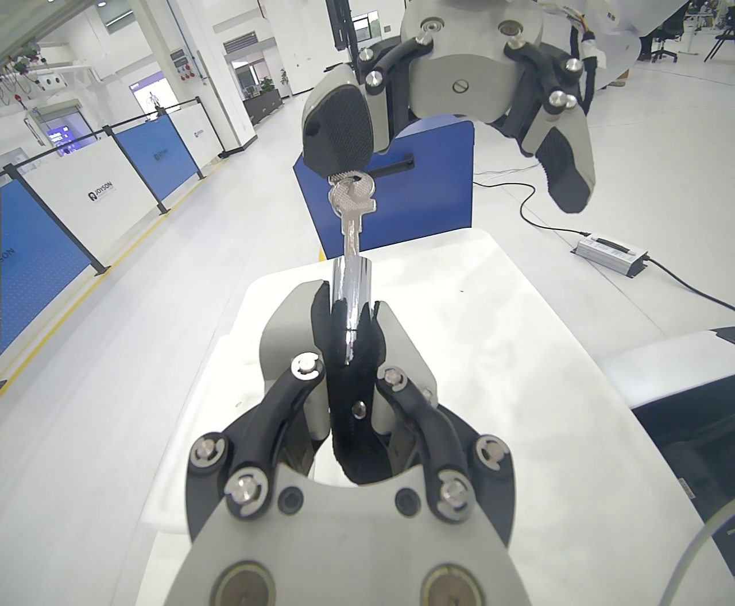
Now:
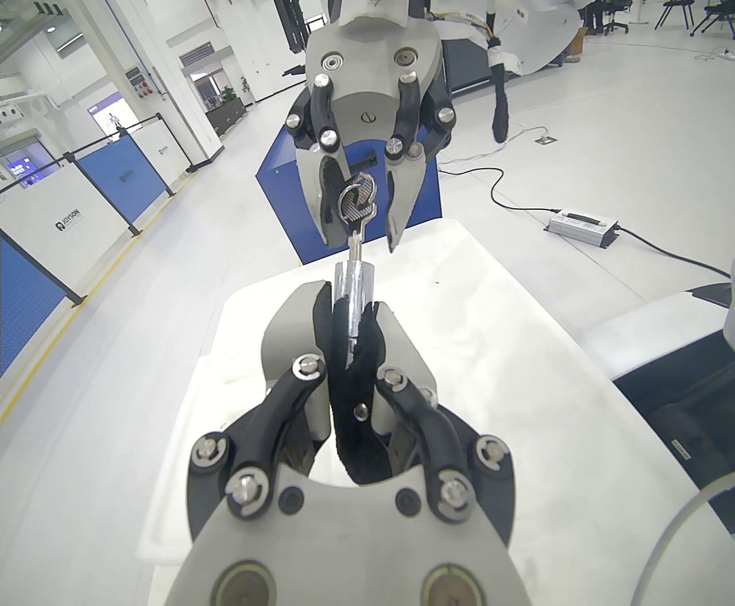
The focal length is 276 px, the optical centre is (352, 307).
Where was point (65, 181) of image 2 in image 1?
[101, 153]
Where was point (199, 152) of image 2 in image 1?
[233, 139]
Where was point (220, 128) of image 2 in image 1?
[255, 117]
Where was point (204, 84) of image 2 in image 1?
[244, 73]
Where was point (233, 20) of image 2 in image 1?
[280, 12]
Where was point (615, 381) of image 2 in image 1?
[633, 410]
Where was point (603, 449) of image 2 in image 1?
[616, 473]
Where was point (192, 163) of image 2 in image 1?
[224, 149]
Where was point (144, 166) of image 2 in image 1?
[179, 147]
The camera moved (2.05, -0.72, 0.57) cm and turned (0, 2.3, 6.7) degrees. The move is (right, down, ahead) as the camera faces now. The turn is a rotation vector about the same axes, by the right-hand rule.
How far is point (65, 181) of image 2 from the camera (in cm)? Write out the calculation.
In image 1: (101, 153)
Lens distortion: too large to triangulate
Estimated depth ~ 282.7 cm
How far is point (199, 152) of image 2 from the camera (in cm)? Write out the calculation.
In image 1: (233, 139)
Lens distortion: small
Without the rotation = (233, 139) rotated by (0, -2.3, -6.7) degrees = (200, 152)
Shift in x = 200 - 199 = 1 px, too small to triangulate
Estimated depth ~ 528.0 cm
